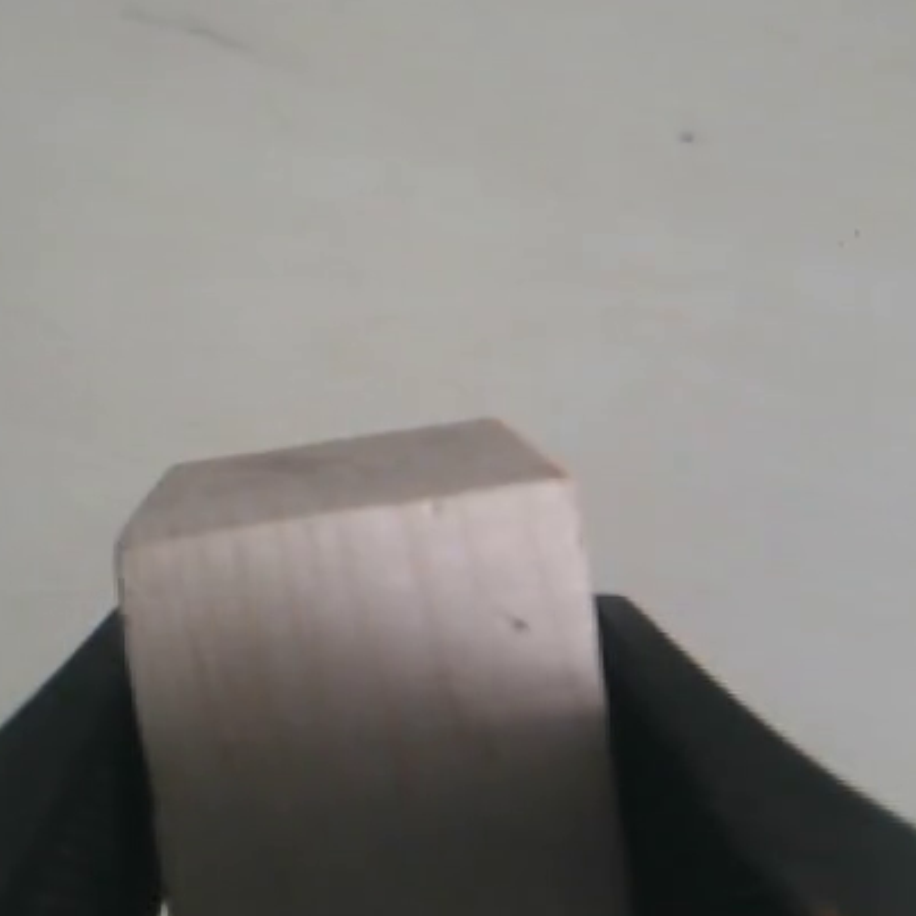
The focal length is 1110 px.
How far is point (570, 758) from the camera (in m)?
0.094
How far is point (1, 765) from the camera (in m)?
0.083
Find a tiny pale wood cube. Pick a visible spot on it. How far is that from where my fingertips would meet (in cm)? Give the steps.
Where the fingertips would meet: at (374, 687), depth ~ 12.0 cm
Tiny pale wood cube: at (368, 674), depth ~ 9.5 cm
Forward = object depth - fingertip depth = 9.5 - 12.0 = -2.5 cm
Right of the fingertips ~ -0.1 cm
Down from the fingertips ~ -0.8 cm
Distance = sqrt(forward**2 + right**2 + down**2) = sqrt((-2.5)**2 + (-0.1)**2 + (-0.8)**2) = 2.6 cm
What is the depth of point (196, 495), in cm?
10.8
